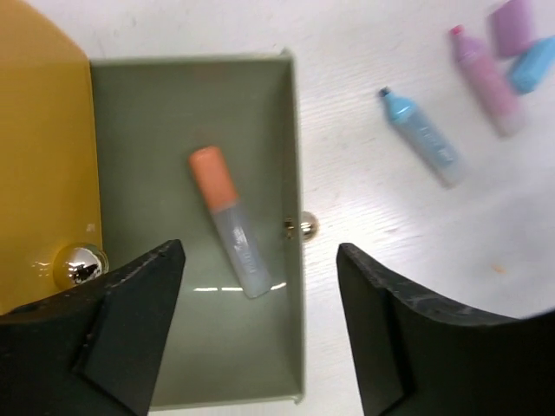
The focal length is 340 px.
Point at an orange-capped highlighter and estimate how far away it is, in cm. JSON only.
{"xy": [230, 221], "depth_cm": 26.5}
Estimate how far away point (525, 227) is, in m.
0.311
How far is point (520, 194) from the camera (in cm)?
30.7
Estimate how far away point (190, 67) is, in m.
0.191
